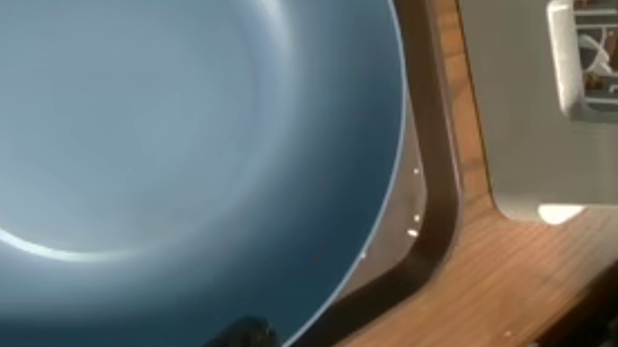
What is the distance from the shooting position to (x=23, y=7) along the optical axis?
265mm

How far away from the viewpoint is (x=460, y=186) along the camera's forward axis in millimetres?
379

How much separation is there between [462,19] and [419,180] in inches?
3.58

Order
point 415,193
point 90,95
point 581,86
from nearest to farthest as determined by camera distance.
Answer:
point 90,95 < point 581,86 < point 415,193

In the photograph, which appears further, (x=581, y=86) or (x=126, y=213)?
(x=581, y=86)

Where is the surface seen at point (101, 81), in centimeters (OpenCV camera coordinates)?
(-7.3, -3.4, 28.3)

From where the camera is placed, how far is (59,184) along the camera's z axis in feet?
0.921

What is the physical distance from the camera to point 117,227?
29.4cm

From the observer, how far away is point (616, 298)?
0.499 metres

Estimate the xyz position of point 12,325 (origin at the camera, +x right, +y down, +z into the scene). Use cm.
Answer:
(-9.3, 4.8, 26.7)

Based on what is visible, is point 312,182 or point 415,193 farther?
point 415,193

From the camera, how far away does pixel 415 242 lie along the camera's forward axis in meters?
0.383

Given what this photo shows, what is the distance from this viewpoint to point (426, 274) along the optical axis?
1.233 feet

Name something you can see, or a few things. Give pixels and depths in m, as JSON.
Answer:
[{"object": "blue plate", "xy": [61, 95], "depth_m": 0.277}]

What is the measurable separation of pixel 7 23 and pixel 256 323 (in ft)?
0.664

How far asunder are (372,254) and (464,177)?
0.075 metres

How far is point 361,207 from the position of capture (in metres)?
0.306

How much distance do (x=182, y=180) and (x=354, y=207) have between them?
0.225ft
